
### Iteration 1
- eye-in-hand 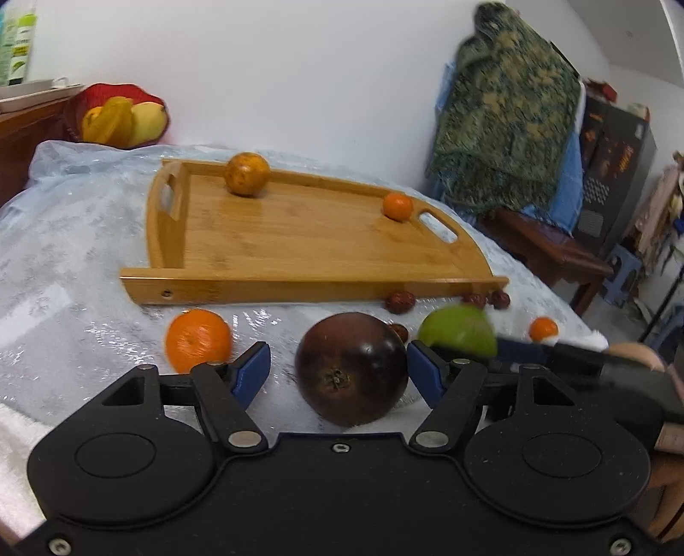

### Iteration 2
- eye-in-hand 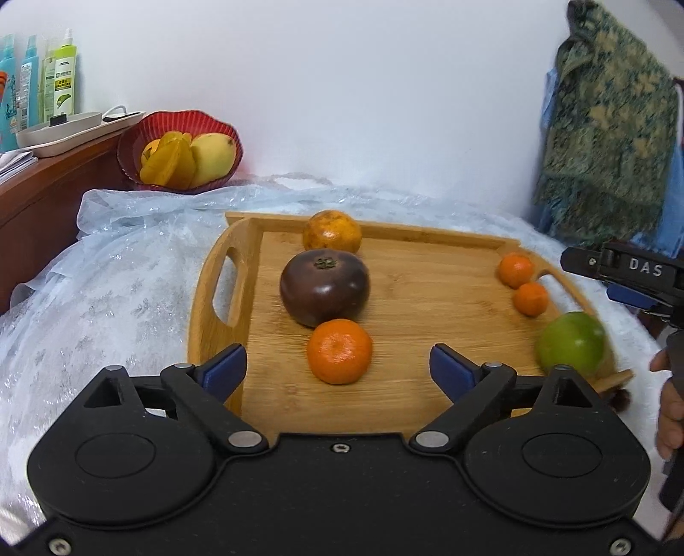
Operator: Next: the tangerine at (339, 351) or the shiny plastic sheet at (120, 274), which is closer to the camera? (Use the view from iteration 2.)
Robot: the tangerine
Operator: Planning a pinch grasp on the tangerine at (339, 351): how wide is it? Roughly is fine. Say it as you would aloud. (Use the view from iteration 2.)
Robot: four centimetres
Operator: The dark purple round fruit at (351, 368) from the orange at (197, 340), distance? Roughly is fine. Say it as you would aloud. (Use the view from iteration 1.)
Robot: nine centimetres
